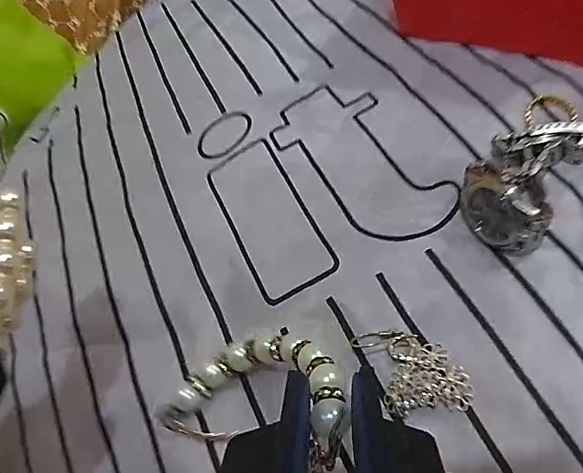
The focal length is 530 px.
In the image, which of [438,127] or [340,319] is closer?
[340,319]

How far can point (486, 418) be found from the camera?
0.136m

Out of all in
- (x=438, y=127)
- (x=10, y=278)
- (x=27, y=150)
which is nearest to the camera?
(x=10, y=278)

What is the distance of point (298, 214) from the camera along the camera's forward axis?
19.8cm

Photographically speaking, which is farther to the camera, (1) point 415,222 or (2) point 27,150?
(2) point 27,150

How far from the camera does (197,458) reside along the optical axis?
15.6cm

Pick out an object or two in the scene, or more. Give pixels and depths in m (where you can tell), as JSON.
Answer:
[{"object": "bedsheet", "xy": [155, 161], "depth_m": 0.244}, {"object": "silver wristwatch", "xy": [515, 187], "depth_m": 0.156}, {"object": "small pearl-and-bead bracelet", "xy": [259, 360]}]

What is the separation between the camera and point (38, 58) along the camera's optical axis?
1.246 ft

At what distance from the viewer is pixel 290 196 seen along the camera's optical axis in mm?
205

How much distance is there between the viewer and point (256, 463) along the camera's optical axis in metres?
0.088

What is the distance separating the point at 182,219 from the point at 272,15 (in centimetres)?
14.5

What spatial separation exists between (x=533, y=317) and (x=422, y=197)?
0.196 ft

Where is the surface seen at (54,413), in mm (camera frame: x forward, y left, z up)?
(183, 92, -66)

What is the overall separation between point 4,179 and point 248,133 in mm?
157

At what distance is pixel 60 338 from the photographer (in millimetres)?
202

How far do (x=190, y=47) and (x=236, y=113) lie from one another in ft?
0.277

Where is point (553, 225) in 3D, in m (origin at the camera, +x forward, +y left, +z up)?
(0.164, -0.087, 0.004)

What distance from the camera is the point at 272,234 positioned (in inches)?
7.76
